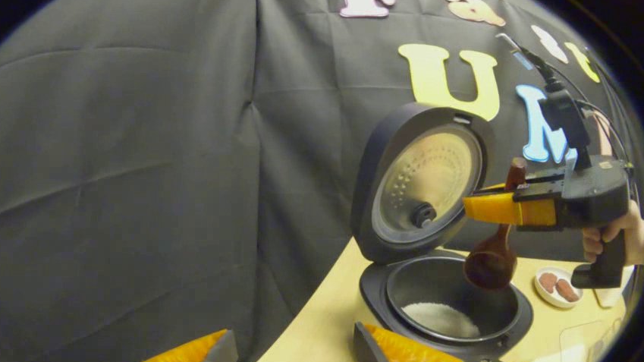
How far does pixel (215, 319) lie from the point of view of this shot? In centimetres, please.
~60.3 cm
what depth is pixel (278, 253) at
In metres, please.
~0.900 m
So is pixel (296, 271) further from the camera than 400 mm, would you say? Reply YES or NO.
YES
